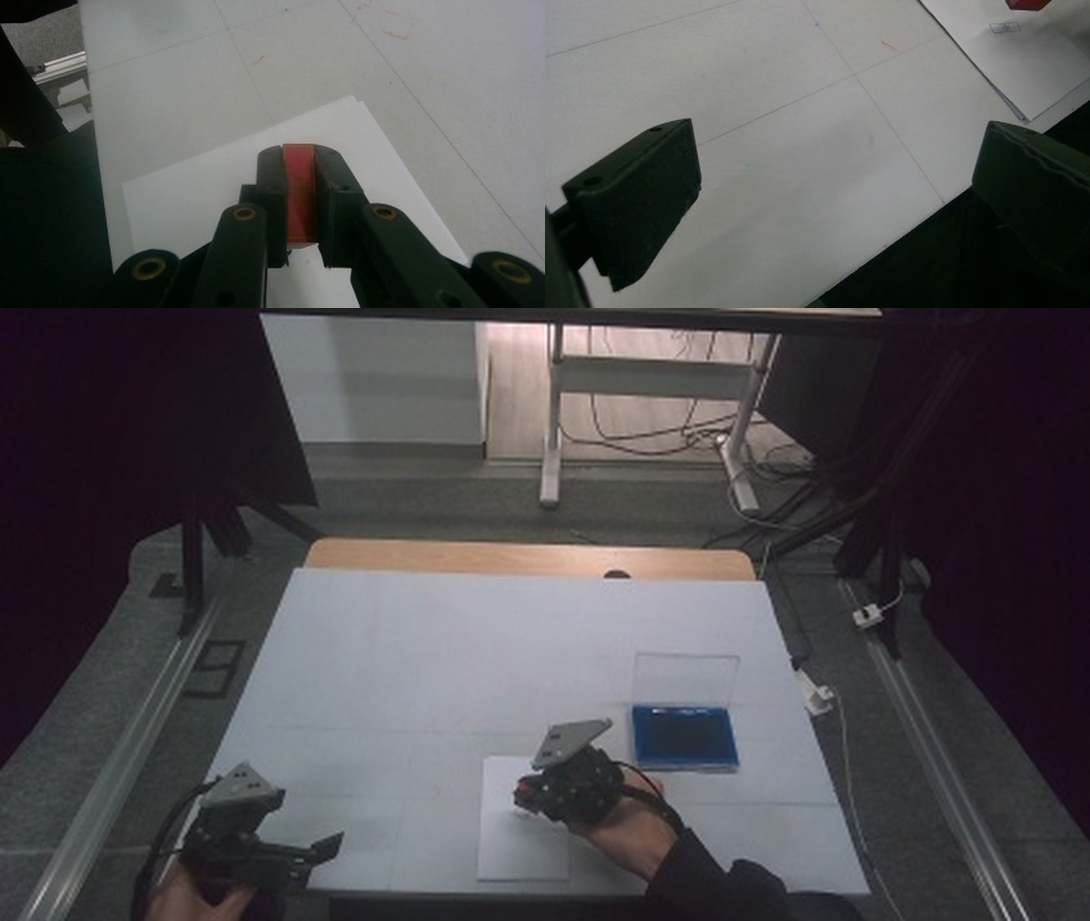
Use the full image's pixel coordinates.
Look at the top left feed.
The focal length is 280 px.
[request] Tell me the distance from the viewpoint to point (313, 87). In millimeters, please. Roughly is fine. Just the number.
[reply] 186
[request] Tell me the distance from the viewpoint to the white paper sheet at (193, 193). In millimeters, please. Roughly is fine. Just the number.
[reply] 156
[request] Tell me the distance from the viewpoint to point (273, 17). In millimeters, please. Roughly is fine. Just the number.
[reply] 217
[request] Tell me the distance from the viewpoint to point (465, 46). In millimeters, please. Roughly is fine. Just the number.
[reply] 196
